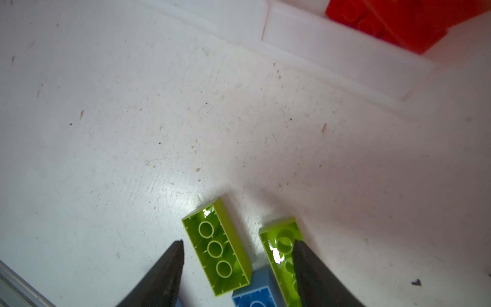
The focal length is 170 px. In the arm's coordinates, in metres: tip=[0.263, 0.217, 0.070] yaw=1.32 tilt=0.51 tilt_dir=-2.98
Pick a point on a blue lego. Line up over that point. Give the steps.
Blue lego: pixel (259, 294)
Spot straight below the gripper: (249, 213)
Error right in the picture ≈ 0.011 m
Error up in the picture ≈ -0.052 m
Picture right, in the arm's axes = (cos(yaw), sin(yaw)) = (cos(1.32), sin(1.32)) = (0.248, 0.969)
Picture up, in the arm's axes = (-sin(yaw), cos(yaw)) = (-0.969, 0.248)
Move = error right * picture right + error up * picture up = 0.011 * (0.248, 0.969) + (-0.052) * (-0.969, 0.248) = (0.053, -0.002) m
Goal = tip + move = (0.263, 0.217) + (0.053, -0.002) = (0.316, 0.215) m
Length of the move = sqrt(0.053^2 + (-0.002)^2) = 0.053 m
Already lined up (within 0.02 m)? 0.053 >= 0.02, so no
